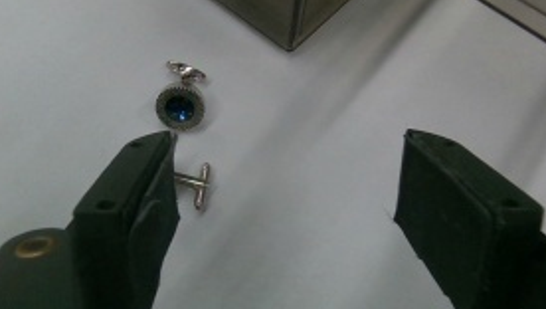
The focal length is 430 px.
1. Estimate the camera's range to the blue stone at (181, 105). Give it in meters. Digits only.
0.159
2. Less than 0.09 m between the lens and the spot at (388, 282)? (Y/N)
N
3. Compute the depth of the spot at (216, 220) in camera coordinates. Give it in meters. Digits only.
0.153
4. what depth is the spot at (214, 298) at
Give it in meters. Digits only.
0.143
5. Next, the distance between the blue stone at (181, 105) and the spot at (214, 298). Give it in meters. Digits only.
0.069
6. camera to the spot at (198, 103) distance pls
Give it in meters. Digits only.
0.157
